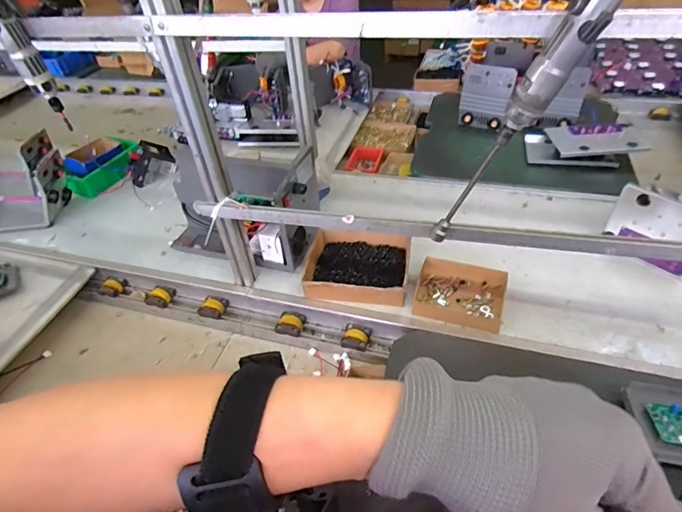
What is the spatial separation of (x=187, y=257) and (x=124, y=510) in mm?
908

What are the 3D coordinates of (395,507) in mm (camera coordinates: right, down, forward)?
(29, 134, 226)

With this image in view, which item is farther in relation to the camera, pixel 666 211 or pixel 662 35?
pixel 666 211

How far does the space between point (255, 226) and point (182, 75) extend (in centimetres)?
37.9

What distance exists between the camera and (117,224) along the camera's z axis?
1.201 metres

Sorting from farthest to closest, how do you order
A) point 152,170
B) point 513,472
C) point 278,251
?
point 152,170 > point 278,251 > point 513,472

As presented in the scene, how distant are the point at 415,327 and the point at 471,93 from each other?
867mm

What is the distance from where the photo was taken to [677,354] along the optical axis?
0.769 meters

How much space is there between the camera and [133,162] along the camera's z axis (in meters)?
1.269

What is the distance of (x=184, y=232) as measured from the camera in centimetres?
111.5

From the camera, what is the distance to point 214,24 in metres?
0.571

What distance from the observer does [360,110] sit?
1622 mm

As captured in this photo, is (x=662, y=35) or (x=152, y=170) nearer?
(x=662, y=35)

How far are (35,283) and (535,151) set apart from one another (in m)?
1.378

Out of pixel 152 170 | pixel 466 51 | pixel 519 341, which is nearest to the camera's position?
pixel 519 341

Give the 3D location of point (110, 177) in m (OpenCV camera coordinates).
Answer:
(-0.696, -0.236, 1.268)

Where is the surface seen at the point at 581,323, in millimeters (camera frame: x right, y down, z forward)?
(458, 130, 822)

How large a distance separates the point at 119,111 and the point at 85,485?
2.036m

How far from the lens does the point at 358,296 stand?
0.900 metres

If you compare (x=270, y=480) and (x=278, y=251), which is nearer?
(x=270, y=480)

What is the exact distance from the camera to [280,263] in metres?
0.996

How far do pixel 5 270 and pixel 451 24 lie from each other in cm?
111.4

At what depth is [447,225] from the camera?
64.3cm
